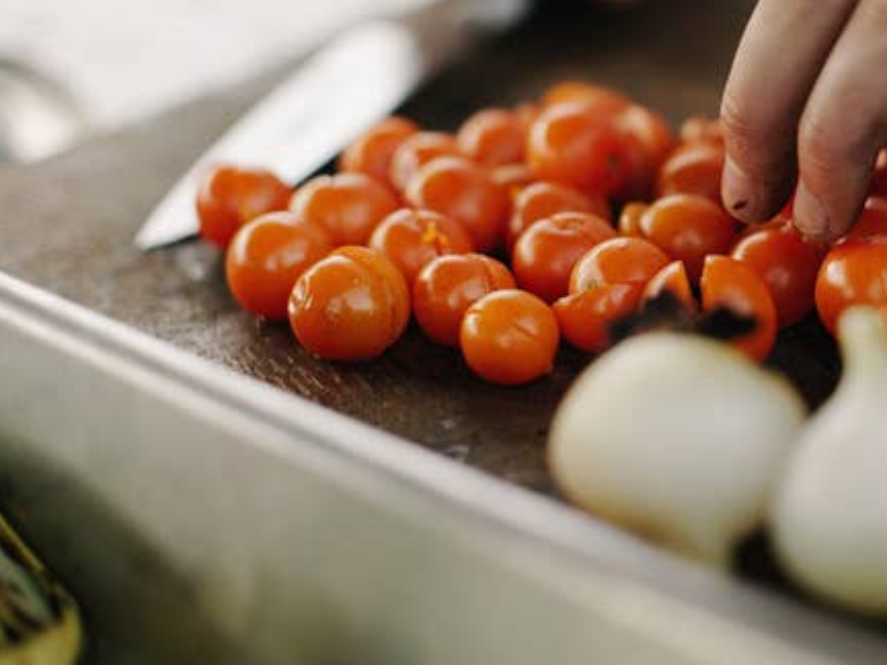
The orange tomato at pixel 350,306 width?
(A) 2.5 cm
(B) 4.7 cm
(A)
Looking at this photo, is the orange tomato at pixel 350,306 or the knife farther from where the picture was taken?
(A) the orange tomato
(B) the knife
(B)
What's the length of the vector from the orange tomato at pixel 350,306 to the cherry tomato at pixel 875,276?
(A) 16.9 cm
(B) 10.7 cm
(B)
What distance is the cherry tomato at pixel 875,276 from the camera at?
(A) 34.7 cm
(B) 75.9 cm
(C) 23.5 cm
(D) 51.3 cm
(A)
